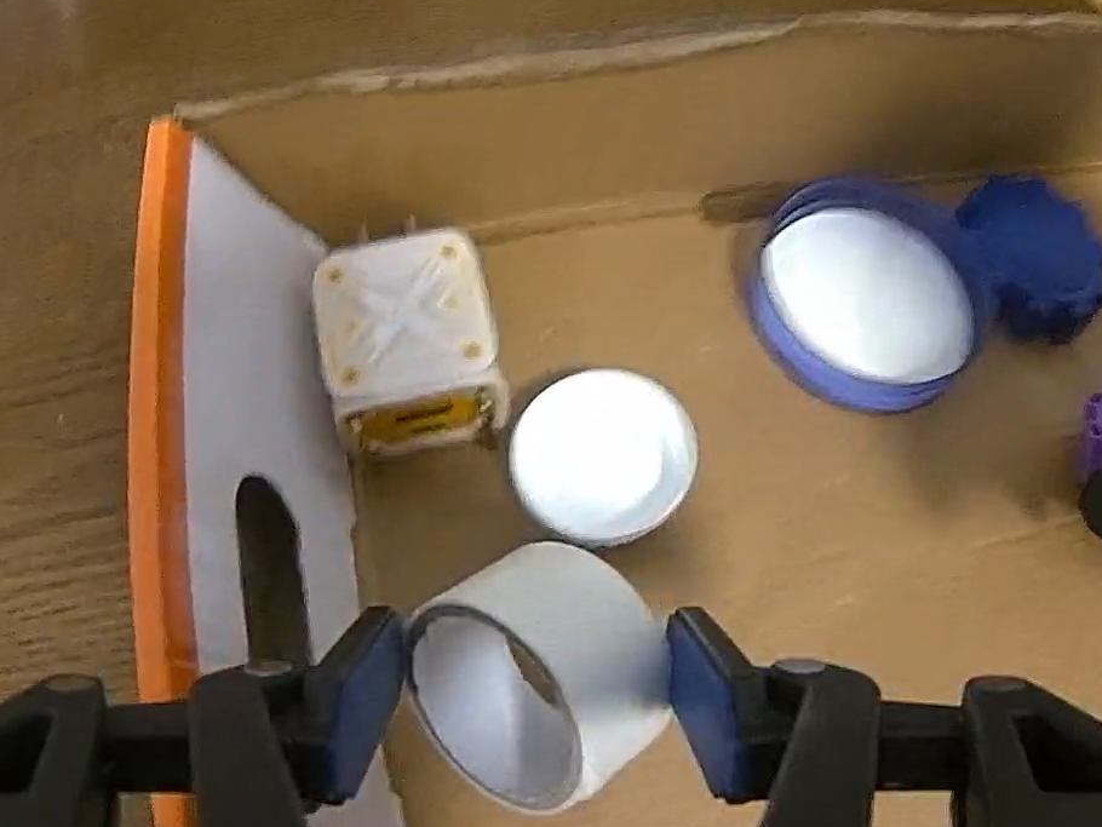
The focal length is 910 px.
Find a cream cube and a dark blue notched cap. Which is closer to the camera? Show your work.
Cream cube: pixel (411, 351), depth ~ 20.0 cm
Dark blue notched cap: pixel (1040, 259), depth ~ 23.2 cm
Compare the depths: 20.0 < 23.2
Closer: cream cube
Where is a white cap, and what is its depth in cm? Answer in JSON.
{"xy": [604, 459], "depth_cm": 20.6}
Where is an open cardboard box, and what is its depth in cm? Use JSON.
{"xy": [664, 73], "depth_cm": 20.8}
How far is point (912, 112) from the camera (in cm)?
23.2
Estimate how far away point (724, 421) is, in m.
0.227
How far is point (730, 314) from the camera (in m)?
0.240
